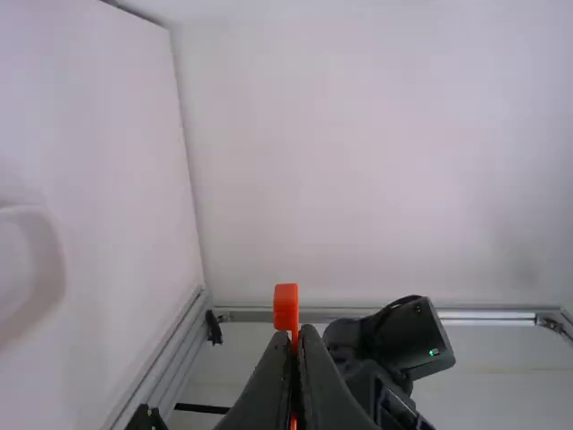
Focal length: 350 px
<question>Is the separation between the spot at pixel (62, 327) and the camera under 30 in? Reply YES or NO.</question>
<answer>YES</answer>
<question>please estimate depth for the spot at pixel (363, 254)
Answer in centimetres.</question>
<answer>98.2</answer>
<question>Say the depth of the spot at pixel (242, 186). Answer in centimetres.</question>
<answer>96.6</answer>
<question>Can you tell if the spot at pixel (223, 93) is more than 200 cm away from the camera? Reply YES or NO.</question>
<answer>NO</answer>
